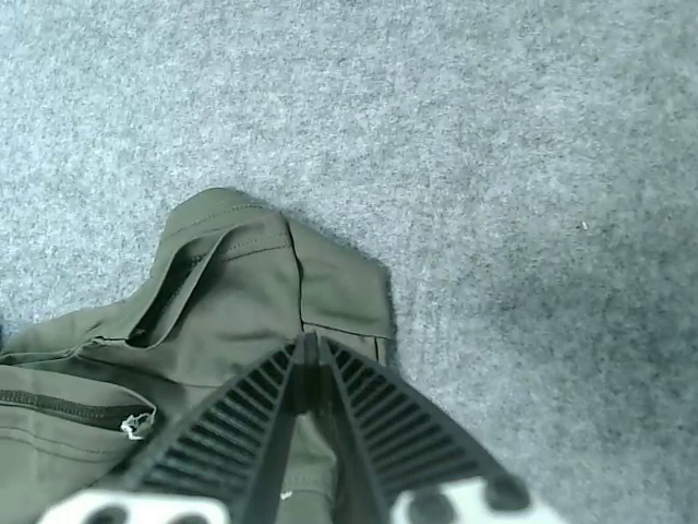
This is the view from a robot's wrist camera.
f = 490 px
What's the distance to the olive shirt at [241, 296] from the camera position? The depth is 245 millimeters.
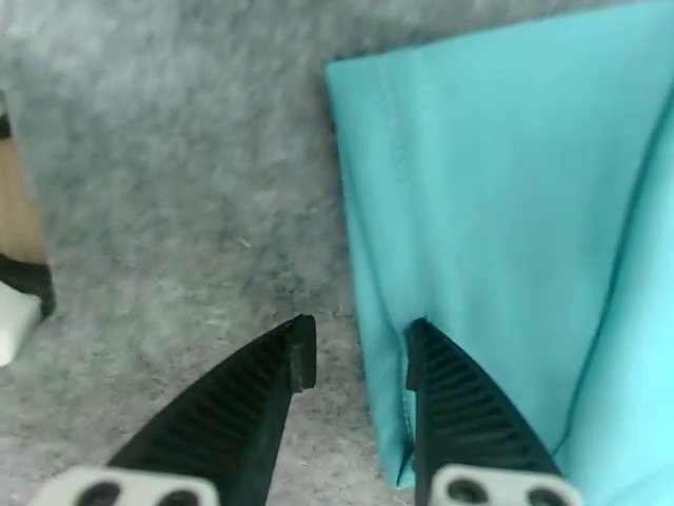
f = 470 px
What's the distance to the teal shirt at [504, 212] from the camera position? The depth is 106 millimeters.
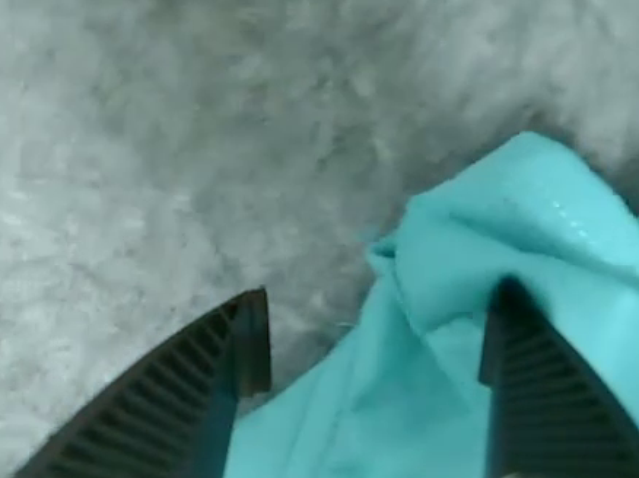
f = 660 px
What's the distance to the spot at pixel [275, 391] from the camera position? The depth is 153 millimeters.
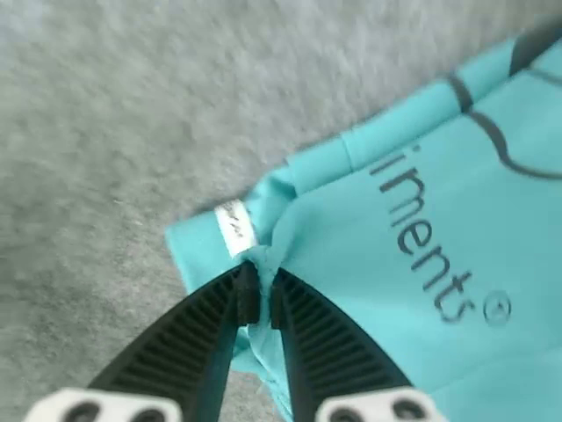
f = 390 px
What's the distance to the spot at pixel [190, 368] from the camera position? The depth is 86 millimeters.
